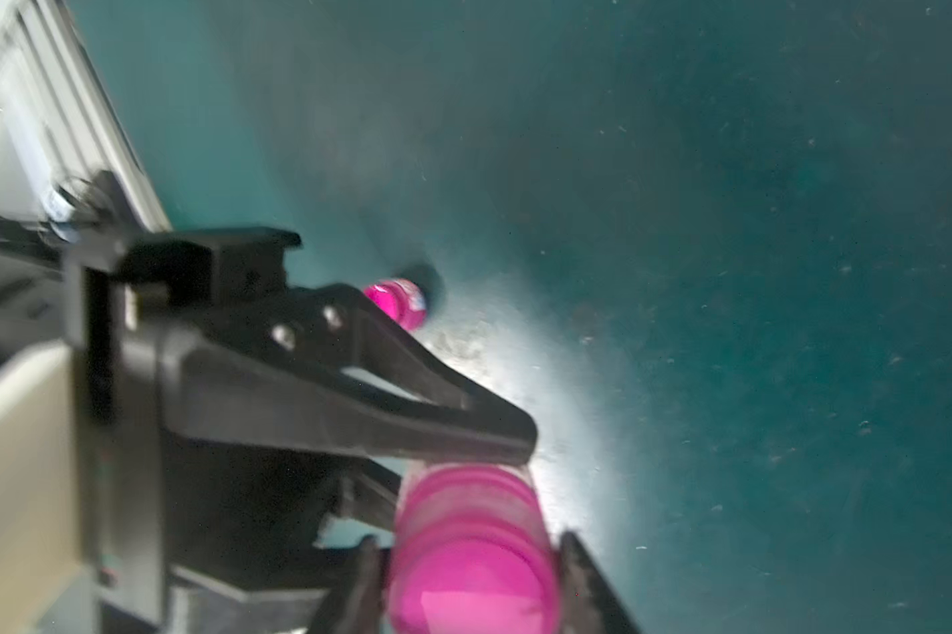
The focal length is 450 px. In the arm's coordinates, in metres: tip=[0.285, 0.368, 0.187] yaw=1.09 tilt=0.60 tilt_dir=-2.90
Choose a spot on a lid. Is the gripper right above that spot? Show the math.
Lid: pixel (472, 580)
Where the gripper would land: (459, 561)
Error right in the picture ≈ 0.006 m
Error up in the picture ≈ 0.002 m
Picture right, in the arm's axes = (cos(yaw), sin(yaw)) = (cos(1.09), sin(1.09)) = (0.462, 0.887)
Picture up, in the arm's axes = (-sin(yaw), cos(yaw)) = (-0.887, 0.462)
Move = error right * picture right + error up * picture up = 0.006 * (0.462, 0.887) + 0.002 * (-0.887, 0.462) = (0.001, 0.006) m
Goal = tip + move = (0.285, 0.368) + (0.001, 0.006) = (0.286, 0.374) m
Distance to move = sqrt(0.001^2 + 0.006^2) = 0.006 m
Lined up (within 0.02 m)? 0.006 < 0.02, so yes
